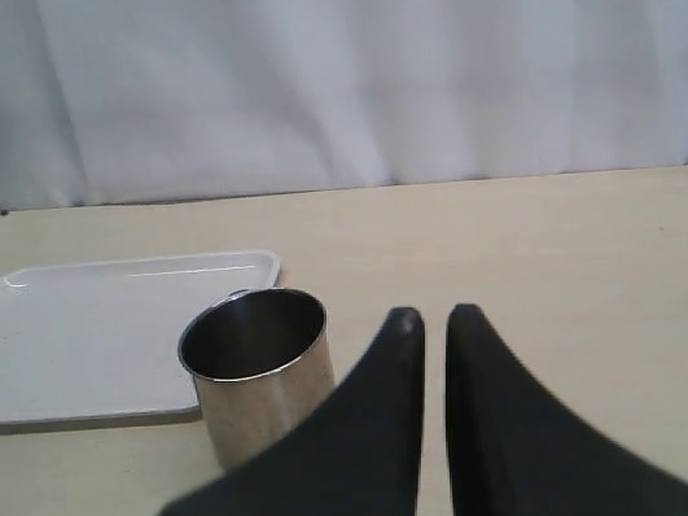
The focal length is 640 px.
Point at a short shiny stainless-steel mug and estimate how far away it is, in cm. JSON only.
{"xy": [254, 351], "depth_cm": 40.9}
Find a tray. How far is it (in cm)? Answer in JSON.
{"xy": [91, 332], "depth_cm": 51.4}
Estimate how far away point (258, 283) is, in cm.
55.4
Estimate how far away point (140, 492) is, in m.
0.368
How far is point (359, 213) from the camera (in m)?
0.666
